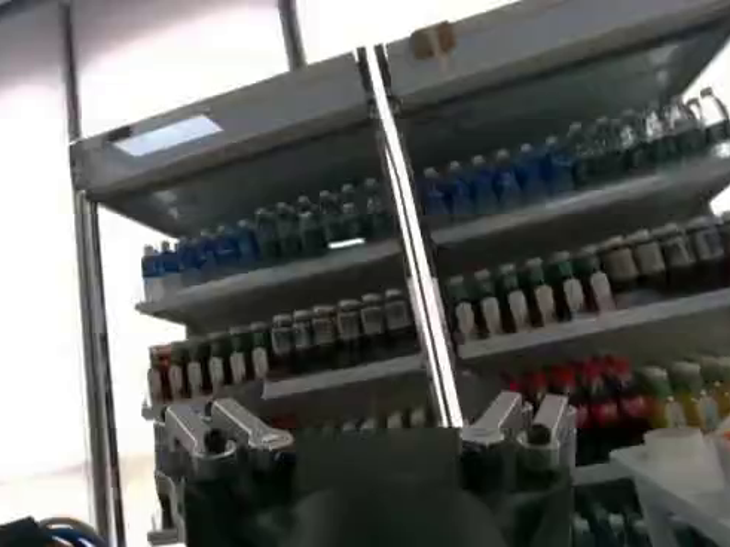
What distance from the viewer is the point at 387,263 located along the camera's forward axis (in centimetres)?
155.9

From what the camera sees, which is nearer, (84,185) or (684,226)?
(684,226)

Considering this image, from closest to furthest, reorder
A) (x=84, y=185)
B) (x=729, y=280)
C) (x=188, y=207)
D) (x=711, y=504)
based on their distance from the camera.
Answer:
1. (x=711, y=504)
2. (x=729, y=280)
3. (x=84, y=185)
4. (x=188, y=207)

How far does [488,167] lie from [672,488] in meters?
0.99

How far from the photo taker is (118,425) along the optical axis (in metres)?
2.17

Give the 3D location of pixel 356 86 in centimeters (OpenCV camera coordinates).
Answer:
(-2.6, -52.4, 139.4)

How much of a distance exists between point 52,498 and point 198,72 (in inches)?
84.65

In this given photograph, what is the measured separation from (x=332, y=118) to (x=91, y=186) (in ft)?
2.59

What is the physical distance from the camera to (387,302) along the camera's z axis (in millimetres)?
1460

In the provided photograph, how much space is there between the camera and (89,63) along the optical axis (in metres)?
2.64

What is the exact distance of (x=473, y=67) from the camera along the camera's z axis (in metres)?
1.35

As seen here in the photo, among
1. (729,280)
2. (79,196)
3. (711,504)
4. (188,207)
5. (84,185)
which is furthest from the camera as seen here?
(79,196)

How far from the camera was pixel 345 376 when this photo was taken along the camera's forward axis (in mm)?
1392

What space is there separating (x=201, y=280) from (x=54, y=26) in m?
2.21

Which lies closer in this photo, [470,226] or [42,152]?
[470,226]

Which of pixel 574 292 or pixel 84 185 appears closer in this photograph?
pixel 574 292

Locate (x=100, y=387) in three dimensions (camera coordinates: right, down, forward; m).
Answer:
(-1.213, 0.520, 2.198)

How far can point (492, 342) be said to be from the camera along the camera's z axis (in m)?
1.33

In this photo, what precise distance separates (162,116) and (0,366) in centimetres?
178.9

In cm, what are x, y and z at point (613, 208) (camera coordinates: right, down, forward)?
(71.5, -18.6, 144.1)

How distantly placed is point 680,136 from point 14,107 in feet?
10.50

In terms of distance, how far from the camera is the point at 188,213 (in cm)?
178.1

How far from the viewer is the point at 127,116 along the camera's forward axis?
251.1 cm
